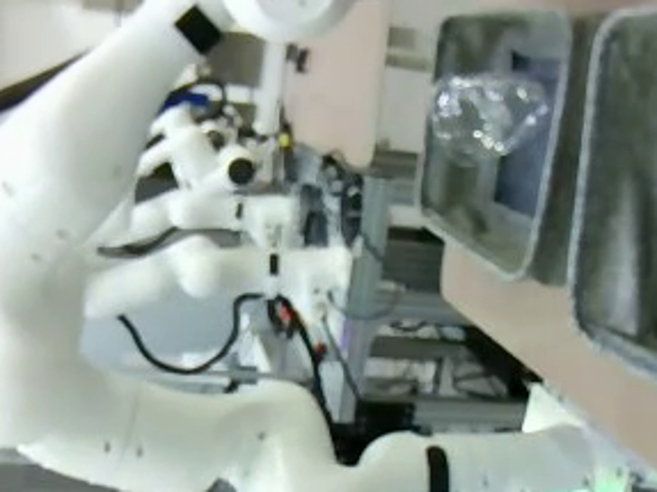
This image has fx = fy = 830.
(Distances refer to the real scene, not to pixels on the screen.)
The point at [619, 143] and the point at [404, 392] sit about 173.6cm from each other.
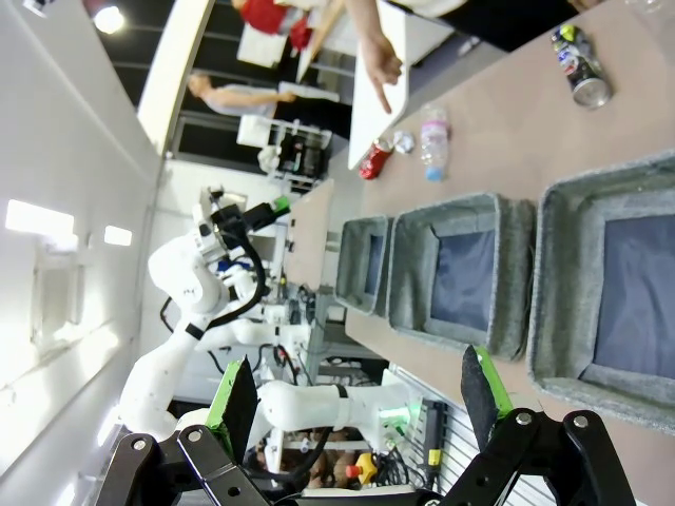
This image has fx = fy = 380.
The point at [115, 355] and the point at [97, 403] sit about 81.4cm from each other.
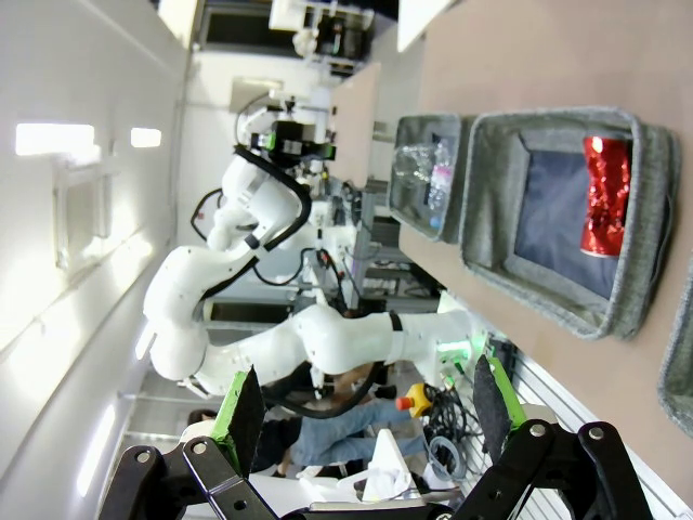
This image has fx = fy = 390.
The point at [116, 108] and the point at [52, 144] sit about 117.5cm from each other.
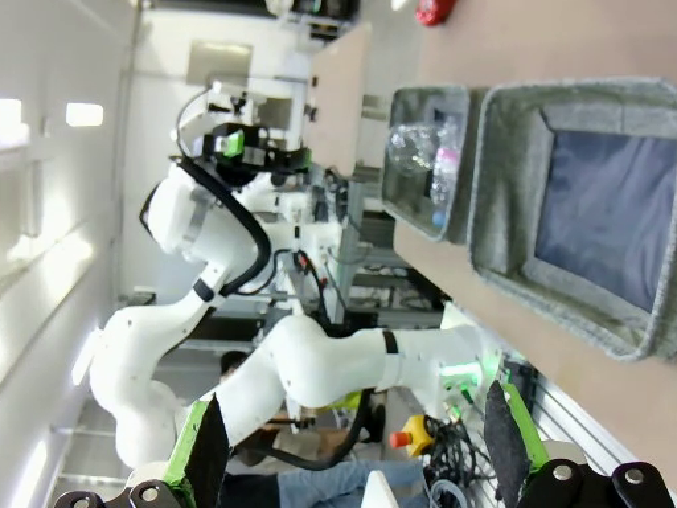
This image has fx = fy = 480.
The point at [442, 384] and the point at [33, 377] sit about 304.3cm from each other.
